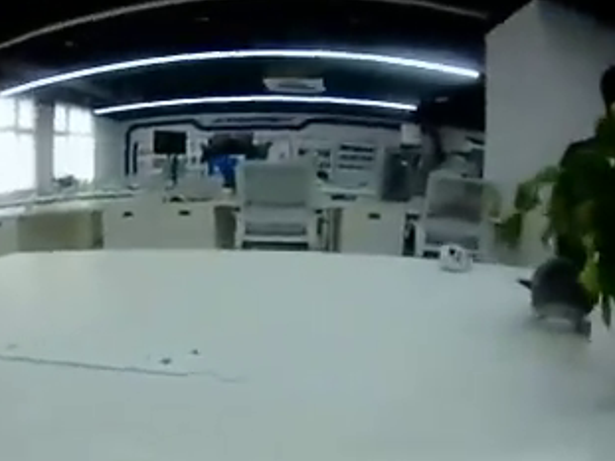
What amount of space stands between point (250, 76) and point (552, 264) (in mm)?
5834

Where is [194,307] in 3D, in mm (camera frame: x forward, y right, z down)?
(526, -149, 99)

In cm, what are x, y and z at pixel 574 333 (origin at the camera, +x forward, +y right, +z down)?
(48.4, 37.7, 12.2)

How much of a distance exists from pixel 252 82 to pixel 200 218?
3.942 metres

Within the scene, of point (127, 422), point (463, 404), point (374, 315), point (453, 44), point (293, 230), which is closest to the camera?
point (127, 422)

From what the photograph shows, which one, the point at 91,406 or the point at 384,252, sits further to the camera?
the point at 384,252

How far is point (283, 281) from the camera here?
66.7 cm

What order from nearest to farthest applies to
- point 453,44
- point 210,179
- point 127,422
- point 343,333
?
point 127,422
point 343,333
point 210,179
point 453,44

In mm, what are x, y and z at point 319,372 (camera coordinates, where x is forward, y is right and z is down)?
(355, 11, 127)

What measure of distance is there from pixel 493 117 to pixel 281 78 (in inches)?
128.20

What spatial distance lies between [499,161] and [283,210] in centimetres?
194.7

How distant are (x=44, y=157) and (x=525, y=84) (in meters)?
5.944

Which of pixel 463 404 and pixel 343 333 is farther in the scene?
pixel 343 333

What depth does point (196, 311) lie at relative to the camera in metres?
0.512

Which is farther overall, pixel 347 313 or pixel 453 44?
pixel 453 44

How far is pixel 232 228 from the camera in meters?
2.634

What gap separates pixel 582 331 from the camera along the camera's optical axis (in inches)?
19.46

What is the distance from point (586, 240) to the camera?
36.3cm

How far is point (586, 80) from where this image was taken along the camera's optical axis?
8.071 feet

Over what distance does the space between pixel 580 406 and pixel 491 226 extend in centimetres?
243.6

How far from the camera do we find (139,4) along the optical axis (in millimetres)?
3316

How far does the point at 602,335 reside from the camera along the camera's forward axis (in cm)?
47.7

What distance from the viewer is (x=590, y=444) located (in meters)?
0.235
